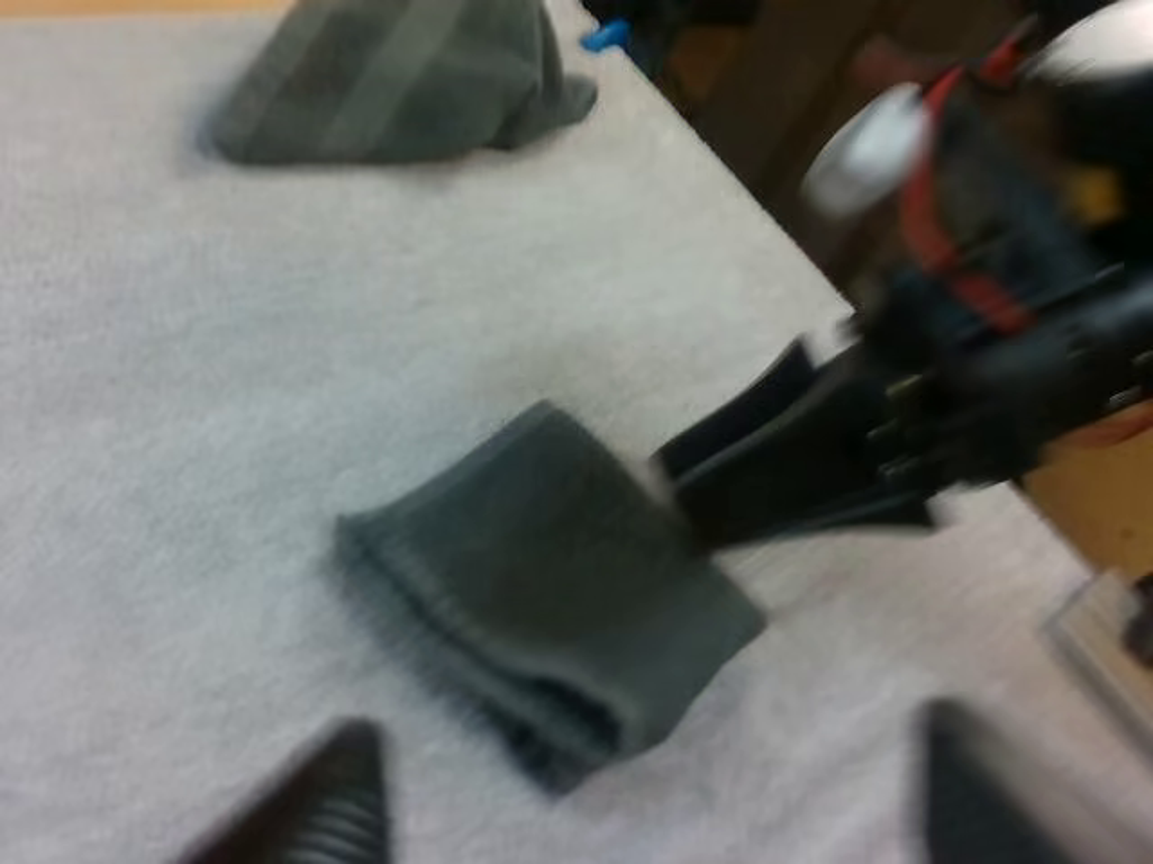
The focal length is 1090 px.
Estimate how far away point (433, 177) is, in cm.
59.0
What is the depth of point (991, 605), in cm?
58.1
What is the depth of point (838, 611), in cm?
51.8
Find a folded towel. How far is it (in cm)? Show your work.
Location: (561, 596)
Edge pixels: (435, 477), (674, 727)
Apparent size = sqrt((674 - 435)**2 + (727 - 477)**2) = 346 px
Actual size ~ 13.9 cm
Depth = focal length * actual size / apparent size = 1090 * 13.9 / 346 = 43.8 cm
